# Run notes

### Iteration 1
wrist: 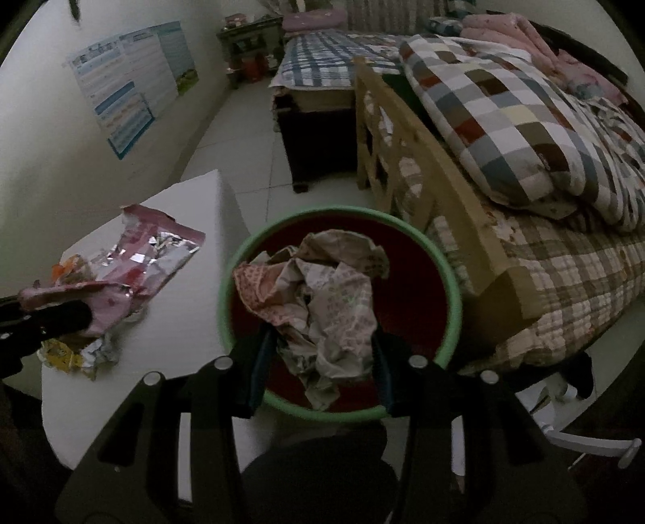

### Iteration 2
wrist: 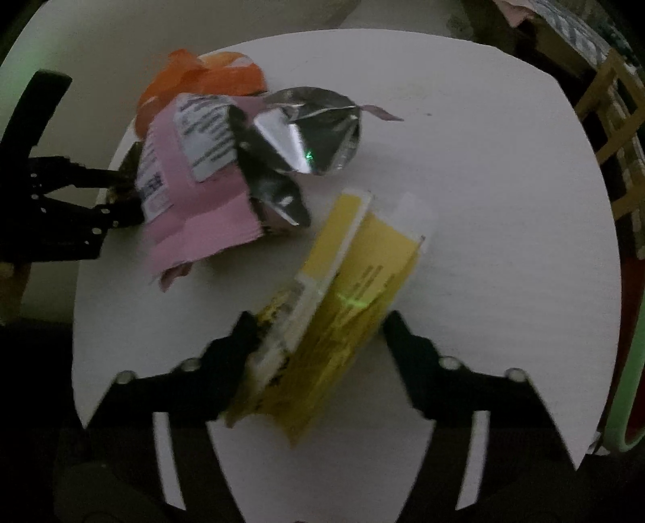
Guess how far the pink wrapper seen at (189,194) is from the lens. approx. 9.4 cm
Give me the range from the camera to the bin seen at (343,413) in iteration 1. approx. 17.1 cm
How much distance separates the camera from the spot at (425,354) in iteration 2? approx. 7.8 cm
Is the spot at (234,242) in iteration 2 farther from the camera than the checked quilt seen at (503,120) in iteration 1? nope
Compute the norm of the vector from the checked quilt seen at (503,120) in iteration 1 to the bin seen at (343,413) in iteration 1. approx. 46.6 cm
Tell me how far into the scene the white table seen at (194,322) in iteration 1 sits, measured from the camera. approx. 26.5 cm
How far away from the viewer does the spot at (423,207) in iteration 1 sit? approx. 35.0 cm
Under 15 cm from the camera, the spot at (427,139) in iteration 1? nope
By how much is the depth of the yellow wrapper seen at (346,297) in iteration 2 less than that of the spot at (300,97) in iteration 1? 61.7 cm
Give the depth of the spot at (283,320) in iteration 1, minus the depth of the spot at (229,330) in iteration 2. -4.0 cm
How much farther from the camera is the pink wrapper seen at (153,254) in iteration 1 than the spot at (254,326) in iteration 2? 3.4 cm
